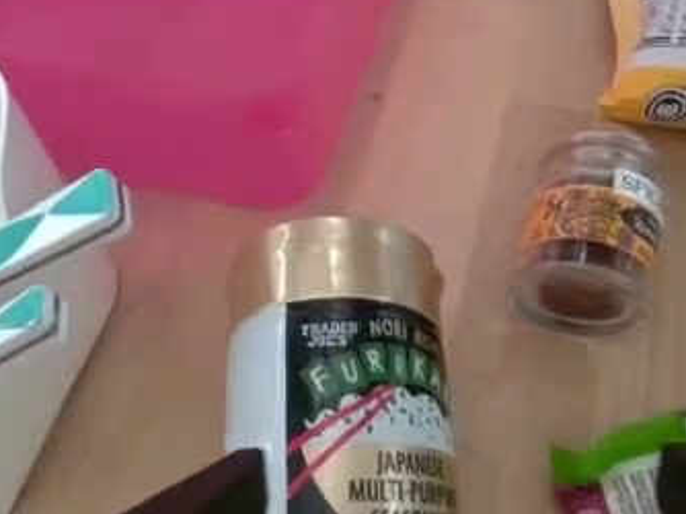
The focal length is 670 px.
Query: Could you tell me how long the small spice jar at 592,229 is in the real world?
A: 2.5 in
B: 4.7 in
Result: A
Query: Width of the small spice jar at 592,229 greater than 1 in?
A: No
B: Yes
Result: B
Query: Which sits further from the lens, the seasoning bottle at 337,387 or the small spice jar at 592,229?
A: the small spice jar
B: the seasoning bottle
Result: A
